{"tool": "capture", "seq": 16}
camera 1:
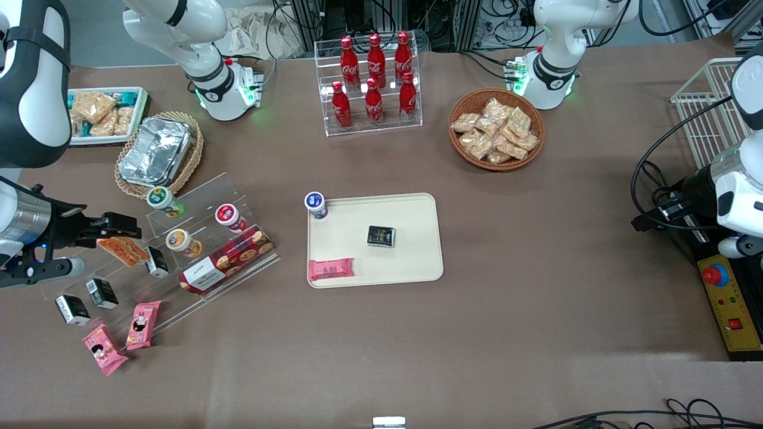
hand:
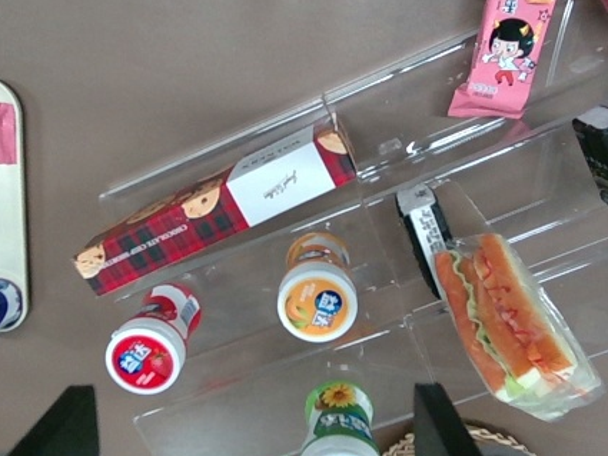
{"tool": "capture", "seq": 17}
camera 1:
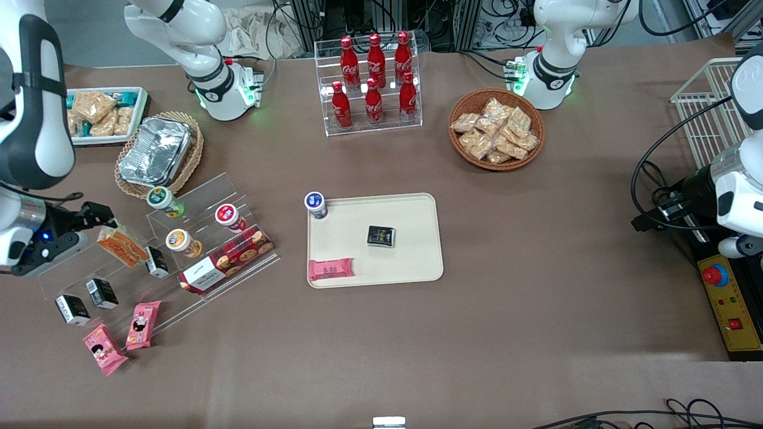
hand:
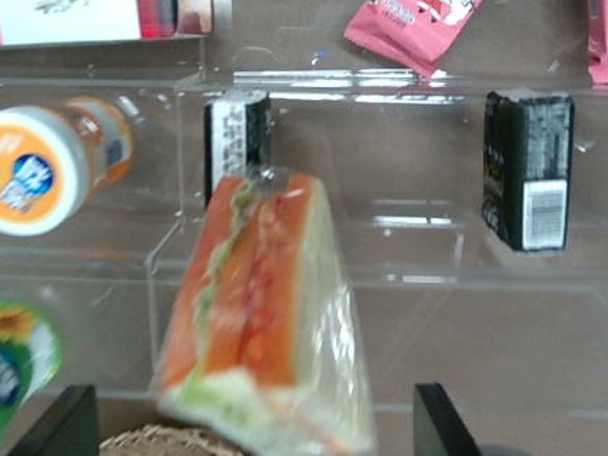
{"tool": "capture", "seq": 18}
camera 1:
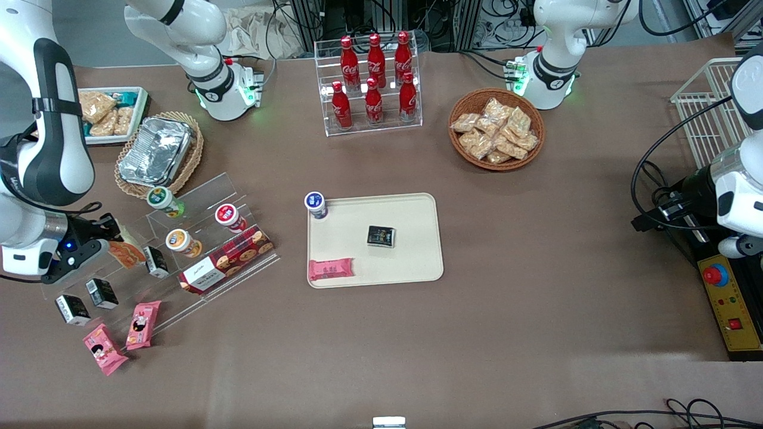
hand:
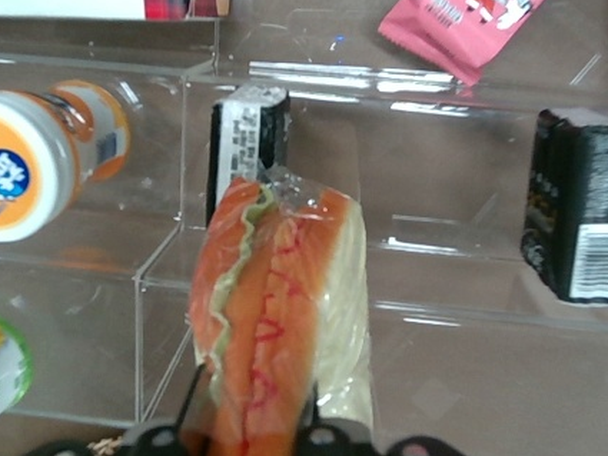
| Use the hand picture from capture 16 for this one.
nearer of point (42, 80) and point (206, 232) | point (206, 232) |
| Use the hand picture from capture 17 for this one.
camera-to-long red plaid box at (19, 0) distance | 26.6 cm |
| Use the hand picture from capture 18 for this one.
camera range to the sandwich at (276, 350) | 13.3 cm |
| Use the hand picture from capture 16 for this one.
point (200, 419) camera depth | 44.9 cm |
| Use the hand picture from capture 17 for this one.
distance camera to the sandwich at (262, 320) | 17.6 cm |
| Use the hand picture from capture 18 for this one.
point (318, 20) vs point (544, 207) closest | point (544, 207) |
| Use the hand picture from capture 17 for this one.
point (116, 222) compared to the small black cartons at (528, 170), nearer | the small black cartons at (528, 170) |
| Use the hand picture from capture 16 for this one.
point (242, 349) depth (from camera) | 54.3 cm |
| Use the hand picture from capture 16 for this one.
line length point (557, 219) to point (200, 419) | 36.5 cm |
